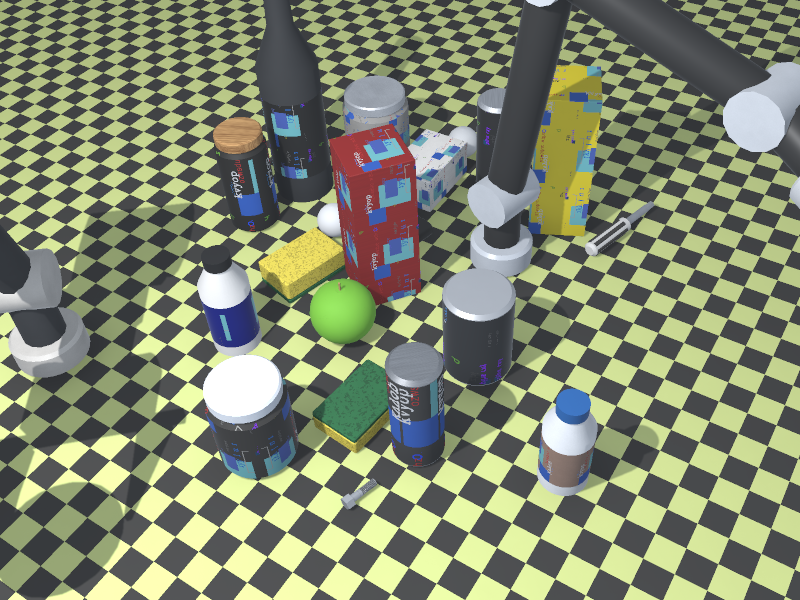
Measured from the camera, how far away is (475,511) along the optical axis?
0.831 m

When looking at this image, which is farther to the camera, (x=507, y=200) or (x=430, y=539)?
(x=507, y=200)

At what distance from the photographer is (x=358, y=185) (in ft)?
2.929

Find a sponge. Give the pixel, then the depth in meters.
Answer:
[302, 265], 1.030 meters

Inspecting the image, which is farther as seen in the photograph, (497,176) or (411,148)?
(411,148)

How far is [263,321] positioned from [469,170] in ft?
1.210

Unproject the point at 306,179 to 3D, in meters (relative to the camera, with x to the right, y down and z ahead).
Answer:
(-0.121, -0.156, 1.136)

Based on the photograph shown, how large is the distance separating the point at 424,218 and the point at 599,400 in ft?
1.142

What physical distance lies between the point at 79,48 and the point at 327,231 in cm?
68.0

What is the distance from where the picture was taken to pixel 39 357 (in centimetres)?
94.8

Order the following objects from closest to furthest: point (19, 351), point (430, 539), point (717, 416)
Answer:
point (430, 539) < point (717, 416) < point (19, 351)

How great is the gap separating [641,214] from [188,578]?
0.682m

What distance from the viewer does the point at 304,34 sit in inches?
57.87

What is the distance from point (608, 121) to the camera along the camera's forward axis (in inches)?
49.47

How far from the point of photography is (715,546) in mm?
794

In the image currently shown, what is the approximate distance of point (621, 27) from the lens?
755mm

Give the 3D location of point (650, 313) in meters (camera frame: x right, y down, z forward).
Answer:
(0.285, 0.015, 0.996)

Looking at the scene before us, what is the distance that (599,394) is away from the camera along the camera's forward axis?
36.20 inches

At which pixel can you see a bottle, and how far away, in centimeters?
(567,444), 78.0 centimeters
